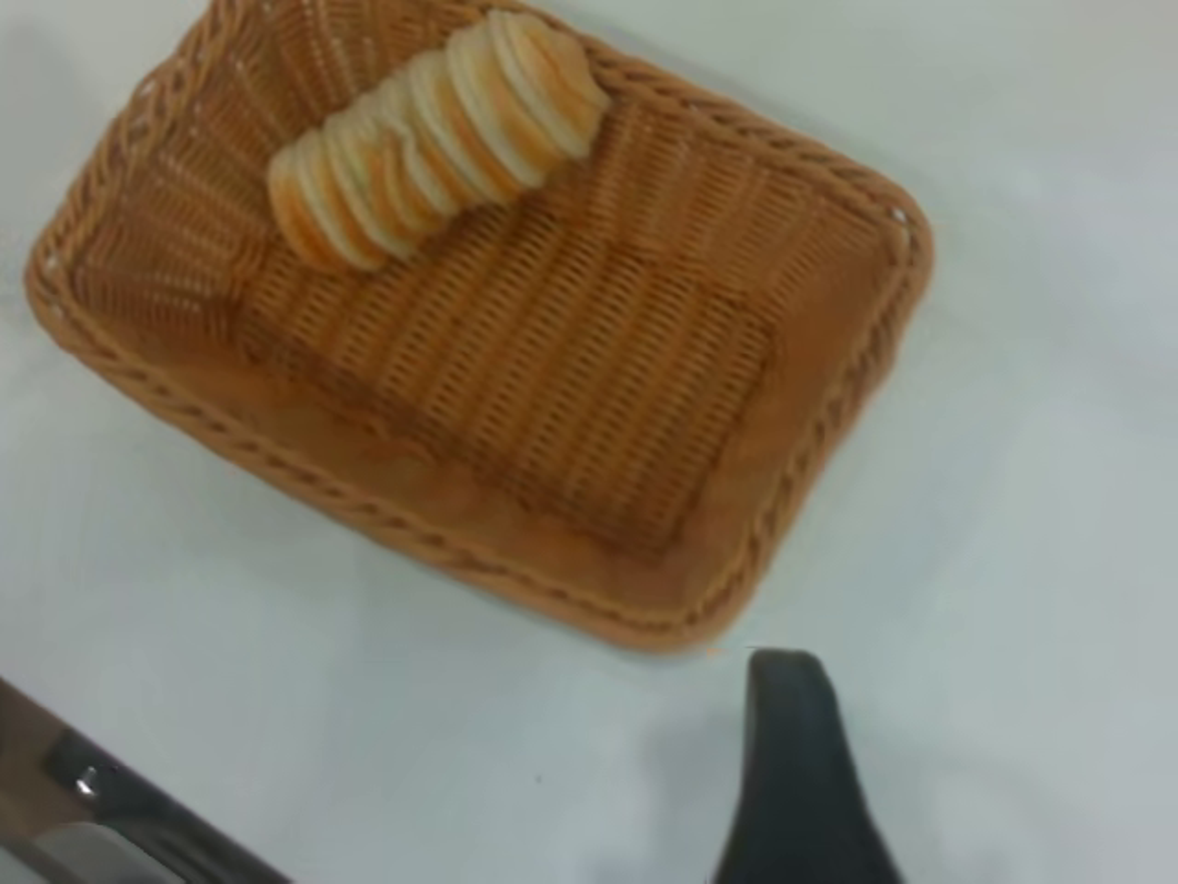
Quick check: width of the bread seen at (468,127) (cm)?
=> about 5.9 centimetres
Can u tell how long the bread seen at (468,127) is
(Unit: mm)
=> about 144 millimetres
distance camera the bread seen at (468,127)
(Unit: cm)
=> about 42.5 centimetres
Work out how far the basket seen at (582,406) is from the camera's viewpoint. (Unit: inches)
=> about 18.8 inches
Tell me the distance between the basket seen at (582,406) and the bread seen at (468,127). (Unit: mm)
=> about 124 millimetres
